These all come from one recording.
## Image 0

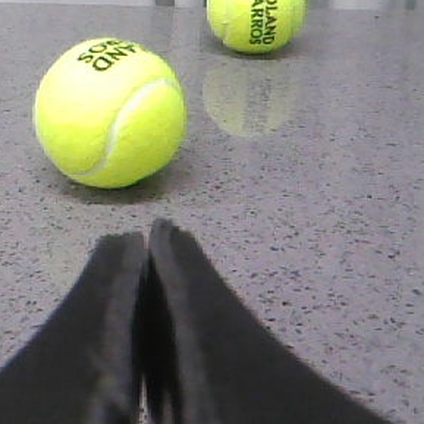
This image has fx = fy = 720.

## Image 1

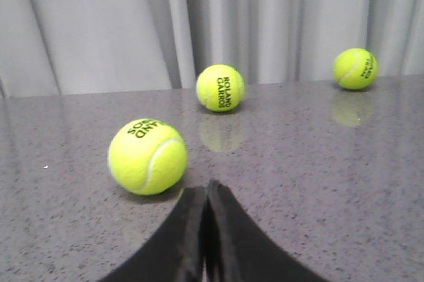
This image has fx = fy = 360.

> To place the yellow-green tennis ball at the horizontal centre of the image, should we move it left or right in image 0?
Right.
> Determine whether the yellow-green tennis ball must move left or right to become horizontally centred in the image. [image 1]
Right.
